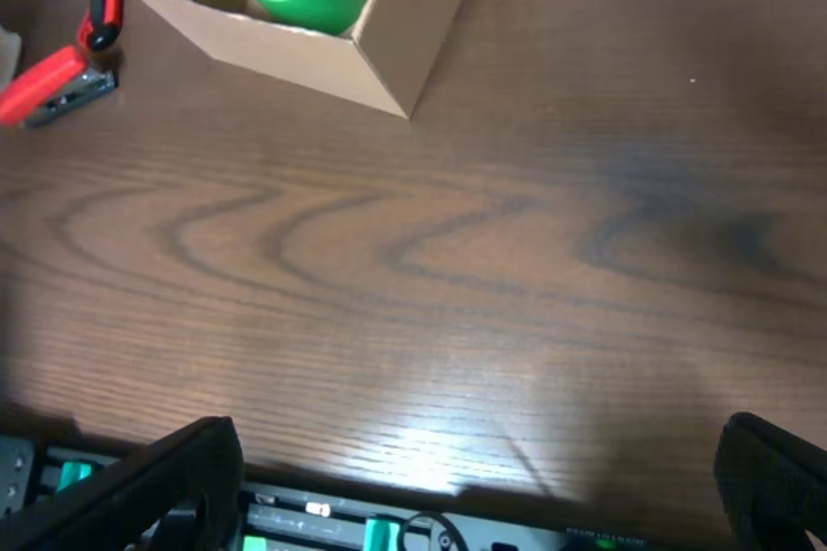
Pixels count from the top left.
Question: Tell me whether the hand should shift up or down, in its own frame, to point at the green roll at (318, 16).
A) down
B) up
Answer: B

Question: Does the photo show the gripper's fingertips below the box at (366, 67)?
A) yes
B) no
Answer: A

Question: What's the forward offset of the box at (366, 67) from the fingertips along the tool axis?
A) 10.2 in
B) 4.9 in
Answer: A

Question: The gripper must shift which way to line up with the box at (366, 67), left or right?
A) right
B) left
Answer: B

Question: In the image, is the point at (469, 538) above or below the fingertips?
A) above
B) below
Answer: B

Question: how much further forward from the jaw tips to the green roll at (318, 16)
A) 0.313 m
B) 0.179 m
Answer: A

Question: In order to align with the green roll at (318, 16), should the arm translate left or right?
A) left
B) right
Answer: A

